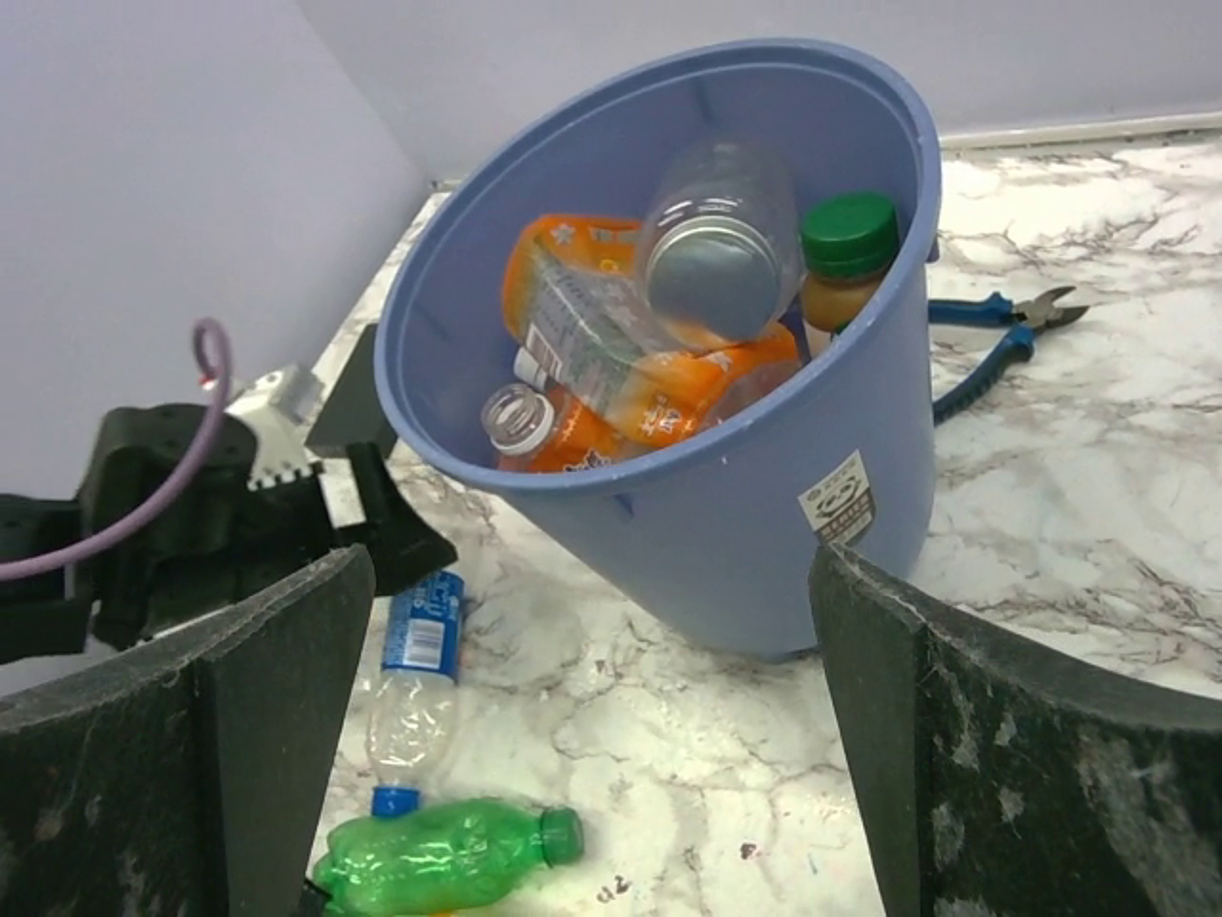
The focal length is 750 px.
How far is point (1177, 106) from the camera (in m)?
0.564
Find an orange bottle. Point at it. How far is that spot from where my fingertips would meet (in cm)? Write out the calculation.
Where the fingertips would meet: pixel (587, 562), depth ≈ 14.9 cm
Orange bottle: pixel (541, 434), depth ≈ 32.5 cm
Forward = object depth − fingertip depth = 32.5 − 14.9 = 17.6 cm
Right of the fingertips ≈ -2.7 cm
Down from the fingertips ≈ -3.2 cm
Straight-line distance = √(forward² + right² + down²) = √(17.6² + (-2.7)² + (-3.2)²) = 18.1 cm
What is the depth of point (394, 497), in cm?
48.7
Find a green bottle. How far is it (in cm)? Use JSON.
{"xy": [455, 854], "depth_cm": 44.0}
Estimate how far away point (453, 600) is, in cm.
55.7
